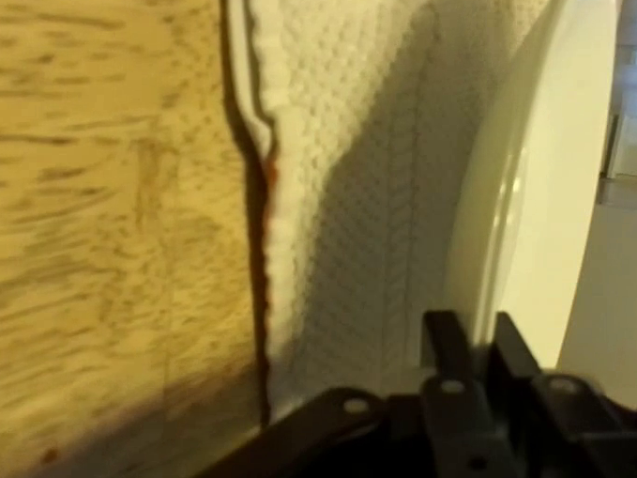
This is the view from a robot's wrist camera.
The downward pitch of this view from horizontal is 31 deg.
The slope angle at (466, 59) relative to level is 2 deg.
